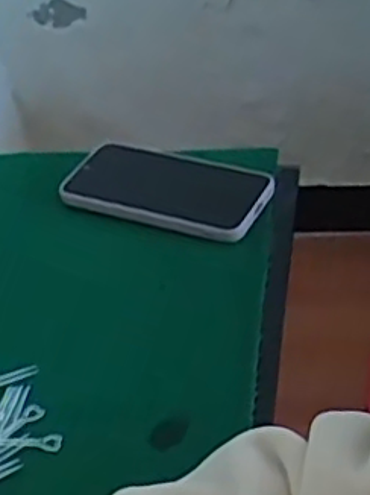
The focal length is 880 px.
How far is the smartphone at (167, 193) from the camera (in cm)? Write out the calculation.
Edge pixels: (72, 170), (262, 212)
True size across the line of sight ≈ 15.2 cm
Size in the image = √((262 − 72)² + (212 − 170)²) = 195 px
Distance = focal length × true size ÷ size in the image = 880 × 15.2 ÷ 195 = 68.6 cm
